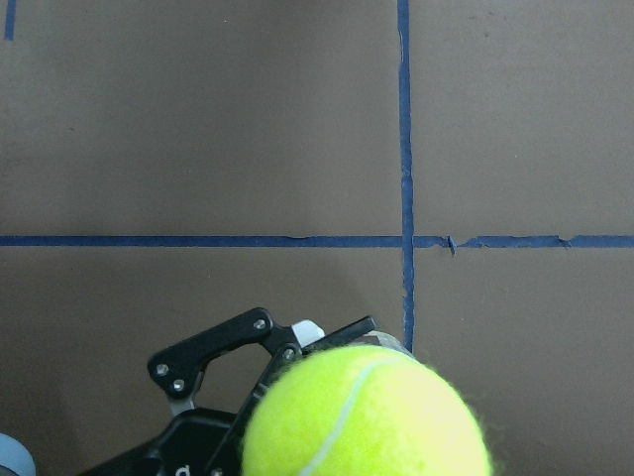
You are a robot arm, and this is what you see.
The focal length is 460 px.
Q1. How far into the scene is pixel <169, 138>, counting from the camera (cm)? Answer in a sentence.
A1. Pixel <169, 138> sits 43.3 cm from the camera.

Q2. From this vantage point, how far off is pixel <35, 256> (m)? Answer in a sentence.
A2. The depth of pixel <35, 256> is 0.435 m.

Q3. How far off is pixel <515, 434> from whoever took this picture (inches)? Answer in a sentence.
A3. From the viewpoint of this photo, pixel <515, 434> is 14.7 in away.

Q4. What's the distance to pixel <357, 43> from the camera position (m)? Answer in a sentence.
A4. The camera sees pixel <357, 43> at a depth of 0.422 m.

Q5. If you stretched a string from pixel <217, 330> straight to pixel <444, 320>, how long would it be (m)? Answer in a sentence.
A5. The 3D distance between pixel <217, 330> and pixel <444, 320> comes to 0.236 m.

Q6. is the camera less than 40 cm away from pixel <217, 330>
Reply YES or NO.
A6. YES

